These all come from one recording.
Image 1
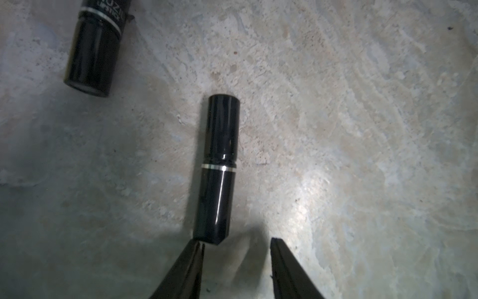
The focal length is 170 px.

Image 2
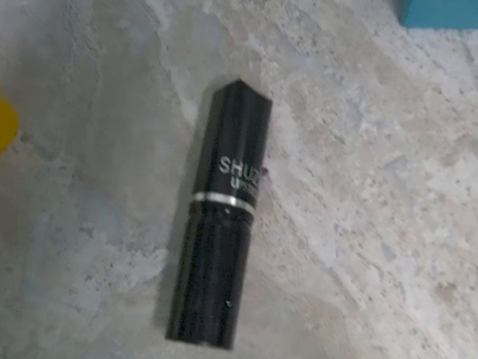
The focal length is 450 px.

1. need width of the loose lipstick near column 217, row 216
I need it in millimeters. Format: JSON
{"value_mm": 20}
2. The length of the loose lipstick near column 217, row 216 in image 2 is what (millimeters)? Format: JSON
{"value_mm": 75}
